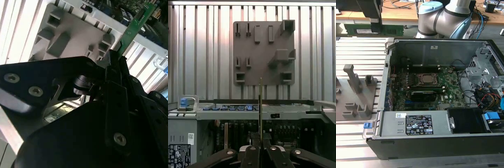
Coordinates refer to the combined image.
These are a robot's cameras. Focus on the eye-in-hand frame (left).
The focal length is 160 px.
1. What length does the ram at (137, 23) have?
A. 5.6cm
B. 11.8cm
A
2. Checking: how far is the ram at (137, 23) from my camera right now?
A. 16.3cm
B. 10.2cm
A
